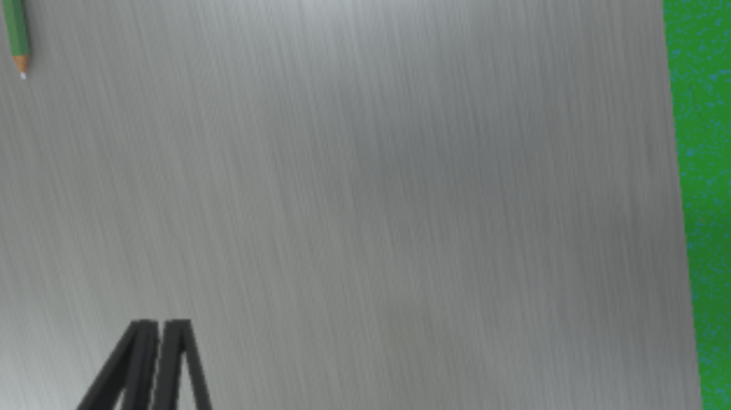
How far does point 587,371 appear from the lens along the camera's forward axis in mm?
308

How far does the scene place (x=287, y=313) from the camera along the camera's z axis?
0.315 m

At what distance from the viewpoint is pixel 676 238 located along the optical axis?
292 millimetres

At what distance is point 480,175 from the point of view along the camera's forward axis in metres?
0.292

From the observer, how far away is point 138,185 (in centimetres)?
30.6

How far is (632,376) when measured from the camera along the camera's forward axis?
30.7cm
